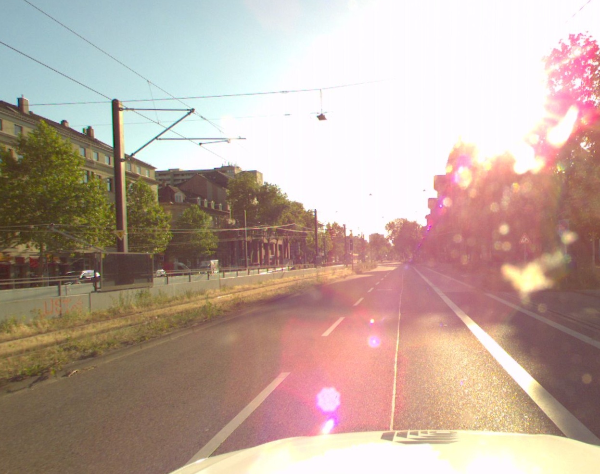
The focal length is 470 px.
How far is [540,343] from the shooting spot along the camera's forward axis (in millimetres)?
7210

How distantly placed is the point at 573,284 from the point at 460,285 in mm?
7672

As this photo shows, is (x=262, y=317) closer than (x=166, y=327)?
No

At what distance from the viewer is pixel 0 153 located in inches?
1886

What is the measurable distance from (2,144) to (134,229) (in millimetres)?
13584

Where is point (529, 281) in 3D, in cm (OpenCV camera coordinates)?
(998, 191, 1849)

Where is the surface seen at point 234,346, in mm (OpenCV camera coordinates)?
(-1040, 1919, 8757)

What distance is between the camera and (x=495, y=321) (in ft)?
32.7

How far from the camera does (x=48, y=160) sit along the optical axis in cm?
4589

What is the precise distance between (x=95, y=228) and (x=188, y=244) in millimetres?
24784

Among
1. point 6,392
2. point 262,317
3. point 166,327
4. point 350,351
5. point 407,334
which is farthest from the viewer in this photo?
point 262,317

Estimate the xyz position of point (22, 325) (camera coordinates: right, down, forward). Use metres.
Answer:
(-6.01, 2.01, 12.46)

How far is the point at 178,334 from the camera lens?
33.9 feet

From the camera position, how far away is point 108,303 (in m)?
16.8

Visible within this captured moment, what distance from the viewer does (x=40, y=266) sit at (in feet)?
158

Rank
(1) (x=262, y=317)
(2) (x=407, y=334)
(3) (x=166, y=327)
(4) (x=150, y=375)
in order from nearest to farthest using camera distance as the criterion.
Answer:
(4) (x=150, y=375) < (2) (x=407, y=334) < (3) (x=166, y=327) < (1) (x=262, y=317)

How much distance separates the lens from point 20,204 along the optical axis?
45261 mm

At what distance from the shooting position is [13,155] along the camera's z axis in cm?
5422

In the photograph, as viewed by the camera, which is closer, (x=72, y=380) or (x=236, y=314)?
(x=72, y=380)

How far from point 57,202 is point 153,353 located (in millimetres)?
40712

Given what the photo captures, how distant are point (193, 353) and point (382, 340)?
127 inches

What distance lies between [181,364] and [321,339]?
8.34 feet

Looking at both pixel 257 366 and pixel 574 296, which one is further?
pixel 574 296
